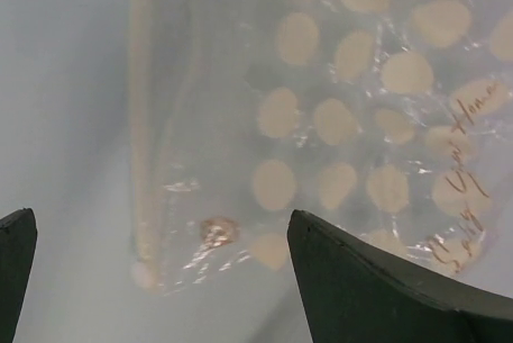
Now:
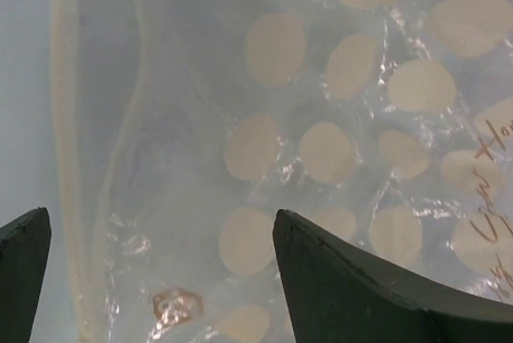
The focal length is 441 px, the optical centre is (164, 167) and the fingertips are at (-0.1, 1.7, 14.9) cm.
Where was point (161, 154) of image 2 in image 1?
[208, 116]
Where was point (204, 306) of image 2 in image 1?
[240, 232]
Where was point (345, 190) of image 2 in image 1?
[348, 152]
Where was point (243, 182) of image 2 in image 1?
[270, 140]
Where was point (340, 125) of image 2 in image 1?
[344, 101]
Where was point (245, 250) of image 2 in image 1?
[272, 191]
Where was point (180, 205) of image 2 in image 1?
[222, 155]
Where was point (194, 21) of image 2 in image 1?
[236, 18]
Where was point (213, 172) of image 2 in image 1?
[248, 130]
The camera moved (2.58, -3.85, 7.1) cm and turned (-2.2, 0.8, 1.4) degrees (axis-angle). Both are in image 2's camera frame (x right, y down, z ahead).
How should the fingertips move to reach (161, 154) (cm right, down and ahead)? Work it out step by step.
In image 1: (208, 116)
Lens distortion: small
With the camera's turn undone = (208, 116) rotated by (2.2, -0.8, -1.4) degrees = (201, 98)
Parallax in y = 98 - 154 = -56 px
Pixels from centre = 98 - 167 = -69 px
Depth = (focal length * move down - pixels from centre * move ahead) / parallax = (441 * (-3.85) - (-69) * 7.1) / (-56) = (-1697.85 - (-489.9)) / (-56) = -1207.95 / (-56) = 21.6 cm
Right of the camera = (x - centre x) * depth / focal length = (161 - 164) * 21.6 / 441 = -0.1 cm
Down from the camera = (y - centre y) * depth / focal length = (154 - 167) * 21.6 / 441 = -0.6 cm
From the fingertips = (right, down, depth) - fingertips = (-0.1, -0.6, 21.6) - (-0.1, 1.7, 14.9) = (0.0, -2.3, 6.7) cm
Between the fingers? no
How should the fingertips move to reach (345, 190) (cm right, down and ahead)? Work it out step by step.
In image 1: (348, 152)
Lens distortion: small
With the camera's turn undone = (348, 152) rotated by (2.2, -0.8, -1.4) degrees = (341, 131)
Parallax in y = 131 - 190 = -59 px
Pixels from centre = 131 - 167 = -36 px
Depth = (focal length * move down - pixels from centre * move ahead) / parallax = (441 * (-3.85) - (-36) * 7.1) / (-59) = (-1697.85 - (-255.6)) / (-59) = -1442.25 / (-59) = 24.4 cm
Right of the camera = (x - centre x) * depth / focal length = (345 - 164) * 24.4 / 441 = 10.0 cm
Down from the camera = (y - centre y) * depth / focal length = (190 - 167) * 24.4 / 441 = 1.3 cm
From the fingertips = (right, down, depth) - fingertips = (10.0, 1.3, 24.4) - (-0.1, 1.7, 14.9) = (10.1, -0.4, 9.5) cm
Between the fingers? no
